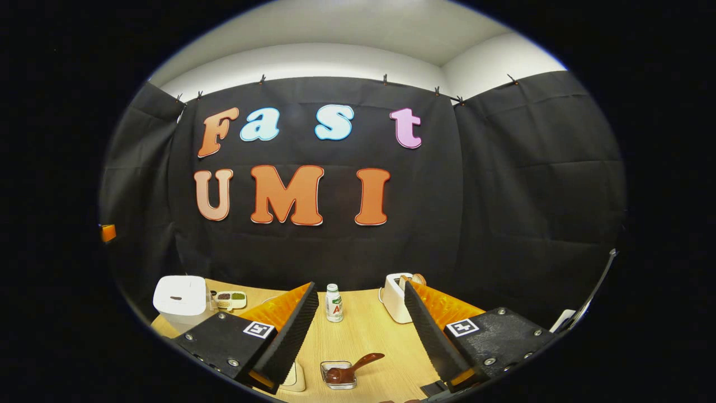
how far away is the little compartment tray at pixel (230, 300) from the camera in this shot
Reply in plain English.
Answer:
The estimated depth of the little compartment tray at pixel (230, 300) from the camera is 52.3 centimetres.
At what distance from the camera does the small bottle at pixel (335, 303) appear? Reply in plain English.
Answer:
The small bottle at pixel (335, 303) is at a depth of 50.3 centimetres.
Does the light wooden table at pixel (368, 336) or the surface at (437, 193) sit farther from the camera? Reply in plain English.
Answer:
Measured from the camera, the farther of the light wooden table at pixel (368, 336) and the surface at (437, 193) is the surface at (437, 193).
